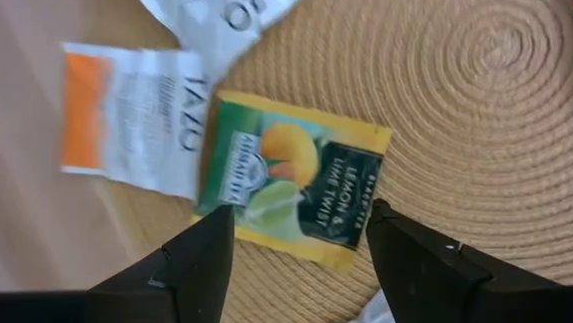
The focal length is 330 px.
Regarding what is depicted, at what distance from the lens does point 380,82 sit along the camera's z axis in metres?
0.14

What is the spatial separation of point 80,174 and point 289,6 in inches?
5.17

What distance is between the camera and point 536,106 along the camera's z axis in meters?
0.13

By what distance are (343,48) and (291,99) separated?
0.03 meters

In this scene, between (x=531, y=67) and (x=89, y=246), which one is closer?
(x=531, y=67)

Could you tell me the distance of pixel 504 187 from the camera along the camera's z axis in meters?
0.14

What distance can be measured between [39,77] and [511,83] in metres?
0.22

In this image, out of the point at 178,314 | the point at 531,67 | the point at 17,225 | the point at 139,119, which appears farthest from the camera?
the point at 17,225

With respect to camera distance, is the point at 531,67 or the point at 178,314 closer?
the point at 178,314

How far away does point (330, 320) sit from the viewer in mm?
152

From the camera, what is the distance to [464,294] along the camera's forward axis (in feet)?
0.20

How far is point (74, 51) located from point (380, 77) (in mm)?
146

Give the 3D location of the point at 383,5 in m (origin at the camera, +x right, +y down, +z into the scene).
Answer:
(0.040, -0.064, 0.136)

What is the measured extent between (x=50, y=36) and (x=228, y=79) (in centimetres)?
9.7

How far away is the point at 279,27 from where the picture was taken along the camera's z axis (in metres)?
0.14

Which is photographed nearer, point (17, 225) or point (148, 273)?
point (148, 273)

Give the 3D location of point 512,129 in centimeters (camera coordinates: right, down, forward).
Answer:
(9.1, -1.3, 13.3)

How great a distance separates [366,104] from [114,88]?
0.384ft

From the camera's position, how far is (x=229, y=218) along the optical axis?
96 mm

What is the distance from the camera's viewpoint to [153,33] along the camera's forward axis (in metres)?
0.15

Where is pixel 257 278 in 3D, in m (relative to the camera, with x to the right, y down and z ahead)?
(-0.014, 0.056, 0.154)

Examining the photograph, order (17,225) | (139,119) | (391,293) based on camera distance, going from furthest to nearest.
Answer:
1. (17,225)
2. (139,119)
3. (391,293)

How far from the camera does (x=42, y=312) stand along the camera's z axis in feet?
0.11
